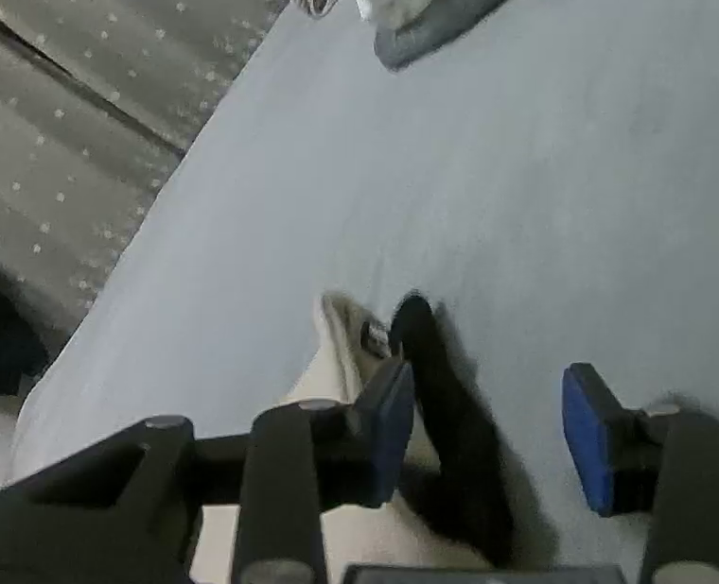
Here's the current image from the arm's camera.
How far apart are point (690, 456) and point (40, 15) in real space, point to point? The distance from point (690, 456) to point (40, 15) is 259.1 cm.
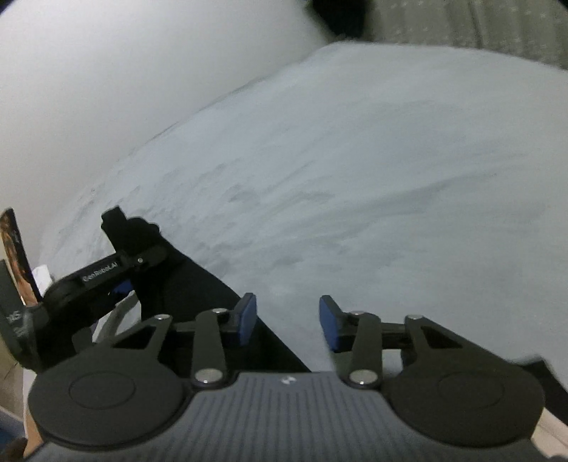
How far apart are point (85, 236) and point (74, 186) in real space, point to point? The distance from point (85, 236) to point (74, 186) is 119.8 cm.
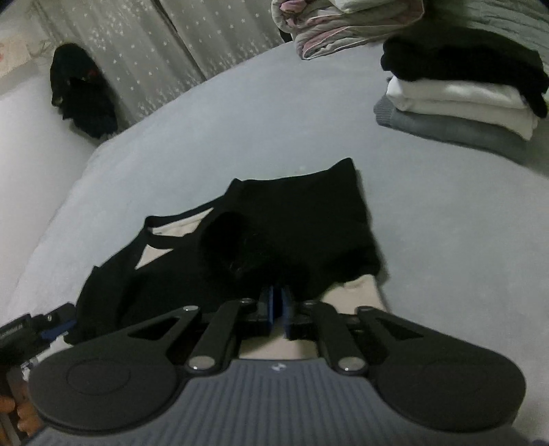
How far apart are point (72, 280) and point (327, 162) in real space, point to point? The distance from point (72, 280) to point (327, 162) is 52.1 cm.
